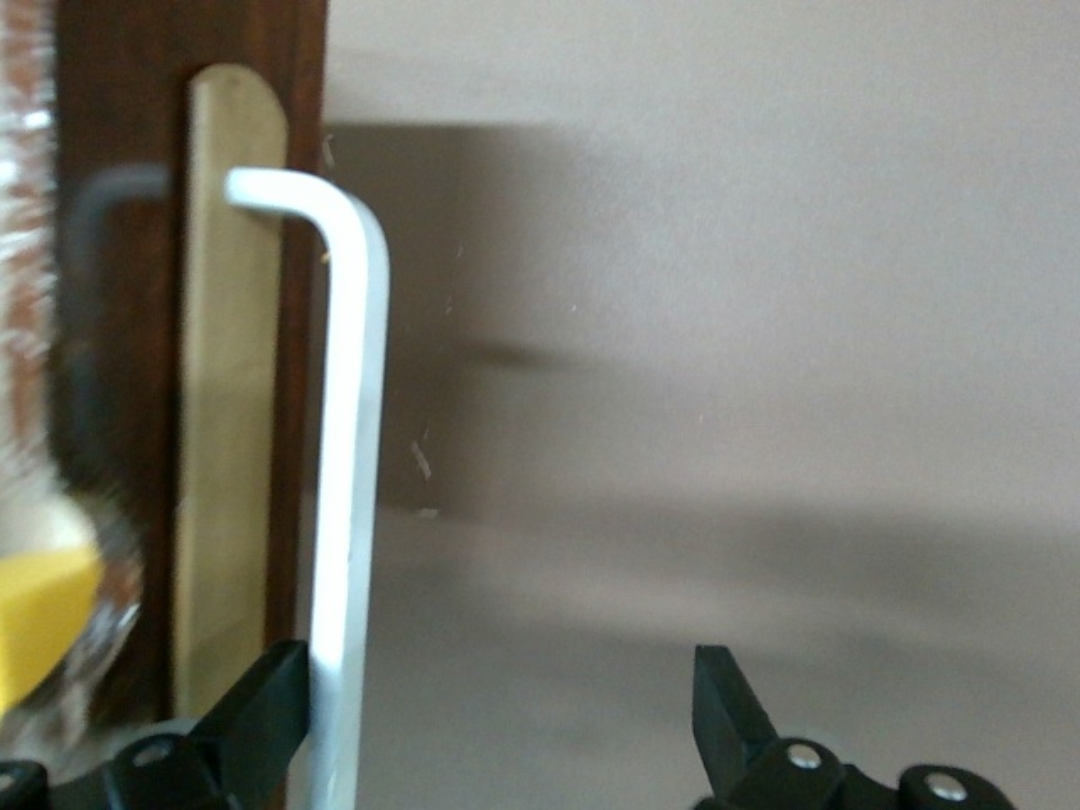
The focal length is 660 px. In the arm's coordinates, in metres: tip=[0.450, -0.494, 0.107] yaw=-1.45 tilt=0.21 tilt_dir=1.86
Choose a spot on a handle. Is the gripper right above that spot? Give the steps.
Handle: pixel (348, 507)
Going straight down, the gripper lands at: (579, 523)
Error right in the picture ≈ -0.026 m
Error up in the picture ≈ 0.045 m
Picture right, in the arm's axes = (cos(yaw), sin(yaw)) = (cos(-1.45), sin(-1.45)) = (0.121, -0.993)
Picture up, in the arm's axes = (-sin(yaw), cos(yaw)) = (0.993, 0.121)
Move = error right × picture right + error up × picture up = -0.026 × (0.121, -0.993) + 0.045 × (0.993, 0.121) = (0.042, 0.031) m
Target = tip + move = (0.450, -0.494) + (0.042, 0.031) = (0.492, -0.463) m
Distance to move = √(0.042² + 0.031²) = 0.052 m
Lined up (within 0.02 m)? 0.052 ≥ 0.02, so no
